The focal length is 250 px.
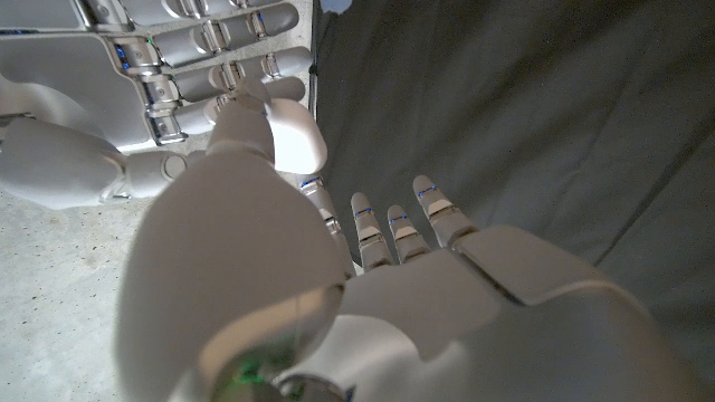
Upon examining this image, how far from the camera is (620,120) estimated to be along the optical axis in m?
0.337

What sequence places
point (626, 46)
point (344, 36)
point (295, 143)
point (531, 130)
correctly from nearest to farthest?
point (295, 143) < point (626, 46) < point (531, 130) < point (344, 36)

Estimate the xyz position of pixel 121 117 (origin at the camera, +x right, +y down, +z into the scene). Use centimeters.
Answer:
(-14.8, -5.3, 16.0)

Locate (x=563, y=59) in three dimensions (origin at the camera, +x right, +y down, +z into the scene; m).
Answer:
(0.301, -0.193, 0.353)

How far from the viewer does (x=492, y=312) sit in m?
0.057

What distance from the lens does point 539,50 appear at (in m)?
0.368

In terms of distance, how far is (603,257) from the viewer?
15.93 inches

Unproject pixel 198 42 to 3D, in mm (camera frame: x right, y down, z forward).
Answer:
(-96, -94, 155)

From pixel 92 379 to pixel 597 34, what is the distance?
131.4 centimetres

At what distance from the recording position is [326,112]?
2.409ft

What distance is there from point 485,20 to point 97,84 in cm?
49.0

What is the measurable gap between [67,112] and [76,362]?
2.900 ft

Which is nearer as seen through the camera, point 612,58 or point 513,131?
point 612,58

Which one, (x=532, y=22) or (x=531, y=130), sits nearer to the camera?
(x=532, y=22)

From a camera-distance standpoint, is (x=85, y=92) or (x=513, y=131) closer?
(x=85, y=92)

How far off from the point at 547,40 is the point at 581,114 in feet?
0.359

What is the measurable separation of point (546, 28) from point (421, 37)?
0.657 feet

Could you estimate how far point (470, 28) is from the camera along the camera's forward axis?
416 mm

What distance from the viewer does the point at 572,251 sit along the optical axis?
1.414ft

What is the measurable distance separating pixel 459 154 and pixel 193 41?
0.473 metres

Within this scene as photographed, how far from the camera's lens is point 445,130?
0.508m

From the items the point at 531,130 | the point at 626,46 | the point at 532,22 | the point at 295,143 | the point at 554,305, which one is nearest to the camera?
the point at 554,305

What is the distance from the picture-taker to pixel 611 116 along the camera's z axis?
0.341 meters
